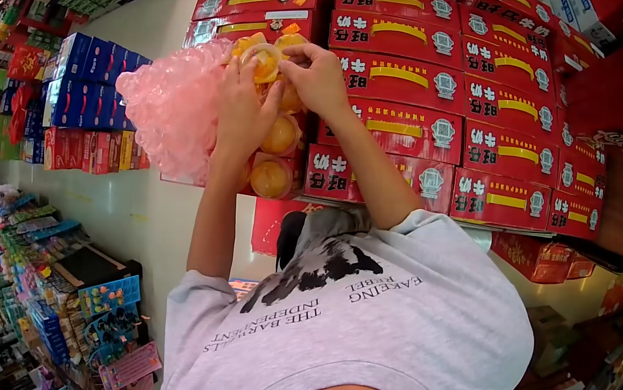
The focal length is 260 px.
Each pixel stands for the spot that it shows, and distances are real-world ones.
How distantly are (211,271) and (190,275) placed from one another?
0.04 meters

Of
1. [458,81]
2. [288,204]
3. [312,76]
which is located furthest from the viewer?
[288,204]

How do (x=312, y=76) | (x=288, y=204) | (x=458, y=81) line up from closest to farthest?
(x=312, y=76) → (x=458, y=81) → (x=288, y=204)

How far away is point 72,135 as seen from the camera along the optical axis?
1.11 metres

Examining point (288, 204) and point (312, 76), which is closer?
point (312, 76)

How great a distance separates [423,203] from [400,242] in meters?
0.13

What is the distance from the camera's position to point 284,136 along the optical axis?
14.81 inches

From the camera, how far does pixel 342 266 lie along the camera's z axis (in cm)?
34.5

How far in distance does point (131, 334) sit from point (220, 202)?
6.482 ft

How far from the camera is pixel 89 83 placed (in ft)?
3.21

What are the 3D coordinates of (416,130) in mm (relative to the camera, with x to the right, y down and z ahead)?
(189, -111, 424)

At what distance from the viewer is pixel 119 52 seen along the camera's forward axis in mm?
1112

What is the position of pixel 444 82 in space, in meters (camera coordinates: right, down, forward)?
(0.258, -0.206, 0.406)

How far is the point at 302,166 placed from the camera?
462 millimetres

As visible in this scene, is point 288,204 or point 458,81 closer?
point 458,81

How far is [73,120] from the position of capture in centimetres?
92.1

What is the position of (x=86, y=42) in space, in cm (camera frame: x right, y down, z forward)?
(-125.6, -87.7, 84.2)

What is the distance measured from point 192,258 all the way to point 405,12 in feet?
1.96

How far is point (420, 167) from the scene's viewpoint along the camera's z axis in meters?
0.43

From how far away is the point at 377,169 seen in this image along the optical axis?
34.6 centimetres

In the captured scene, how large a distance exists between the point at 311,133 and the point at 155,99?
0.911 ft

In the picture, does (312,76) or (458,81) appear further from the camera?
(458,81)

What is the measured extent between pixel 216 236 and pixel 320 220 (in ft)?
1.02
